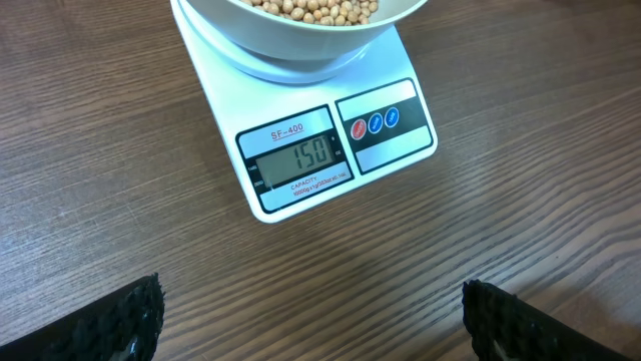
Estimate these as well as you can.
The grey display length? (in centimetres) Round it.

Around 5 cm long.

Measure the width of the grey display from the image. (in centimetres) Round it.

Just about 2 cm.

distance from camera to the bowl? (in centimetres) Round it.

The bowl sits about 15 cm away.

